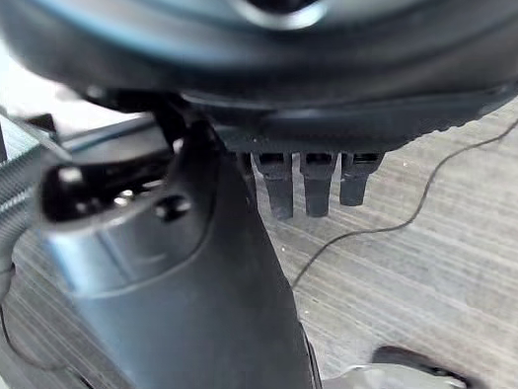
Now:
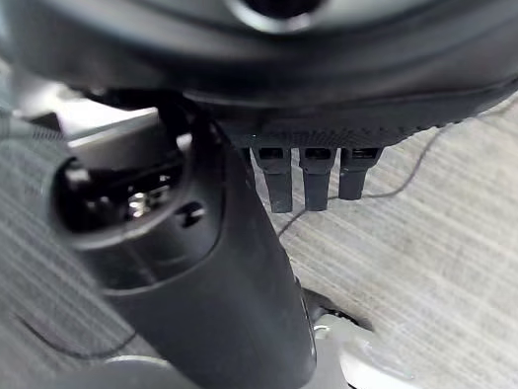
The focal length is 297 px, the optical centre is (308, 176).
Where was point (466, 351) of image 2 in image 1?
[504, 381]
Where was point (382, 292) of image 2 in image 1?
[406, 323]
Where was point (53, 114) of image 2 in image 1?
on the gripper
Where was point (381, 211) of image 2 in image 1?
[393, 244]
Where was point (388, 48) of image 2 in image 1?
on the gripper
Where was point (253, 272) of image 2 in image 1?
on the gripper
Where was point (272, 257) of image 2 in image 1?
on the gripper
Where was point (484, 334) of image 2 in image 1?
out of view
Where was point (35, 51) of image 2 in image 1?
on the gripper
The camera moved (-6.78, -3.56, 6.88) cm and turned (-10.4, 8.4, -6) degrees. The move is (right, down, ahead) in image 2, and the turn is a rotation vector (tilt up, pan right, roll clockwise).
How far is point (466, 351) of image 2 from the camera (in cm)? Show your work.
Match in image 1: (504, 381)
Lens distortion: small
Without the rotation = (504, 381) rotated by (10.4, -8.4, 6) degrees = (416, 312)
Shift in x = 416 - 466 = -50 px
Pixels from centre = 416 - 308 = 108 px
Depth = (focal length × move right - pixels from centre × move ahead) / shift = (297 × (-6.78) - 108 × 6.88) / (-50) = (-2013.66 - 743.04) / (-50) = -2756.7 / (-50) = 55.1 cm
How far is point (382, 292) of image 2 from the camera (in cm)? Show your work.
Match in image 1: (406, 323)
Lens distortion: small
Without the rotation = (406, 323) rotated by (10.4, -8.4, 6) degrees = (343, 264)
Shift in x = 343 - 382 = -39 px
Pixels from centre = 343 - 308 = 35 px
Depth = (focal length × move right - pixels from centre × move ahead) / shift = (297 × (-6.78) - 35 × 6.88) / (-39) = (-2013.66 - 240.8) / (-39) = -2254.46 / (-39) = 57.8 cm
